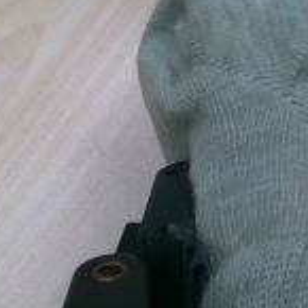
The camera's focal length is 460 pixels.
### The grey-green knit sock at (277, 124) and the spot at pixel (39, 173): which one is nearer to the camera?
The grey-green knit sock at (277, 124).

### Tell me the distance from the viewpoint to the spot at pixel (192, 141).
Around 10.1 cm.

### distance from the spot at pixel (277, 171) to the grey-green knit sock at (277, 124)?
Around 1.0 cm.

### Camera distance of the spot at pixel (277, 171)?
Around 8.5 cm.

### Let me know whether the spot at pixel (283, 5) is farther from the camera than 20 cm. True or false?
False.

